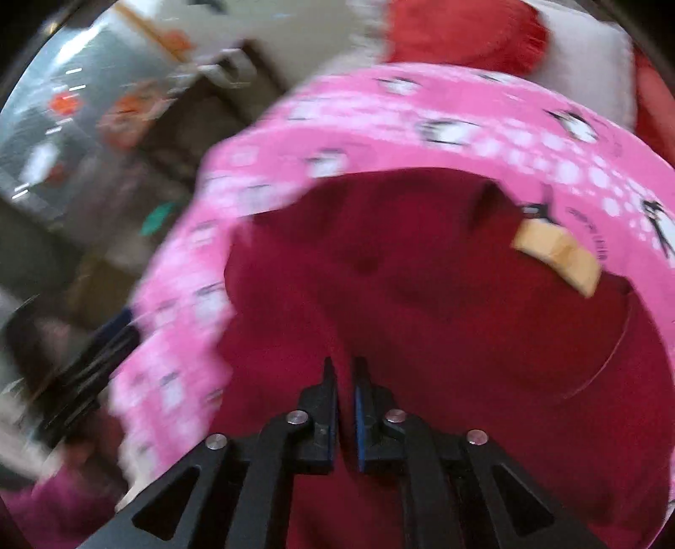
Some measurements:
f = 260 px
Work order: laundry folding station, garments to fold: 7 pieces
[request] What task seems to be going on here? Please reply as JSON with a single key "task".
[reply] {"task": "handling a dark red piece of clothing on a pink penguin-print surface, possibly to fold or straighten it"}
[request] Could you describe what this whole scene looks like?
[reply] A dark two-fingered gripper reaches over a piece of dark red fabric lying on a pink surface printed with penguins and white spots. Red and white cushion-like items sit at the top, and the left side shows a blurry, cluttered room. Another dark mechanical device and someone or something in reddish clothing can be partly seen at the left edge.
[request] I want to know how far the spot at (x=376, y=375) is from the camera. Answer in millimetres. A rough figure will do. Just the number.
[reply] 128
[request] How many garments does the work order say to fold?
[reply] The work order says to fold 7 pieces.
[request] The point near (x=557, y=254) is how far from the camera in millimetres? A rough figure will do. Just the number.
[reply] 85
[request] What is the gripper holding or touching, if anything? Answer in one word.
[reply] Fabric
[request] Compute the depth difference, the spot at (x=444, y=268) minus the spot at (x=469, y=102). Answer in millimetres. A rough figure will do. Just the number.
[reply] -33
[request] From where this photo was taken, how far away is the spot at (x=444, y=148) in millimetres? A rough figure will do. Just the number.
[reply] 158
